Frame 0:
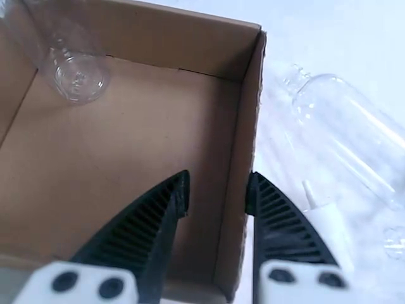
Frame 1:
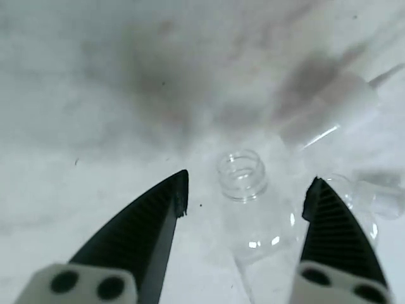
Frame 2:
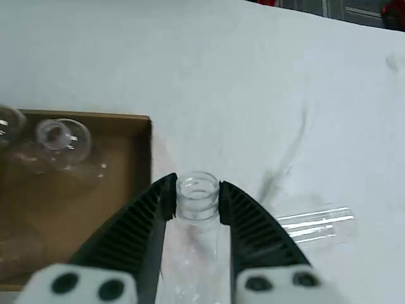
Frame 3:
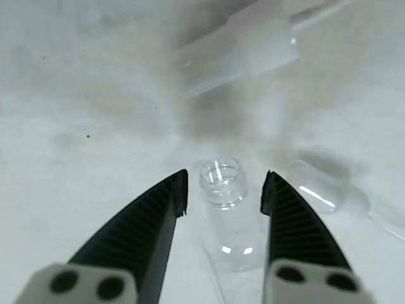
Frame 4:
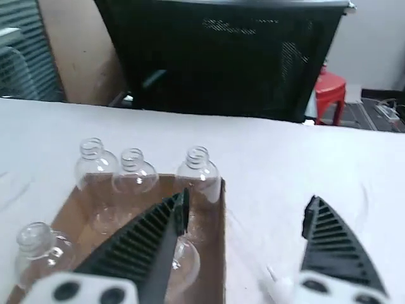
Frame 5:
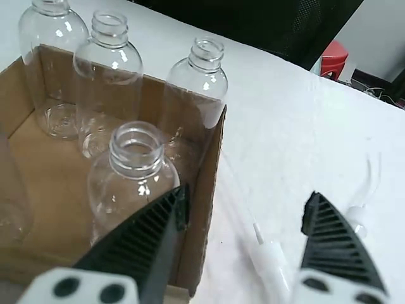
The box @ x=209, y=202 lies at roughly 167 mm from the camera.
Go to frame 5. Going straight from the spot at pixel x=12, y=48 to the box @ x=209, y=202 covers 262 mm.
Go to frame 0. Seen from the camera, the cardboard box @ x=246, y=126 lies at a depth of 167 mm.
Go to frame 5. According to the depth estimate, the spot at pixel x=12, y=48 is 281 mm from the camera.
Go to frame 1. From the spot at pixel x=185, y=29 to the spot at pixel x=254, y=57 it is 32 mm.
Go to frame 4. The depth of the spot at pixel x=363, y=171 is 398 mm.
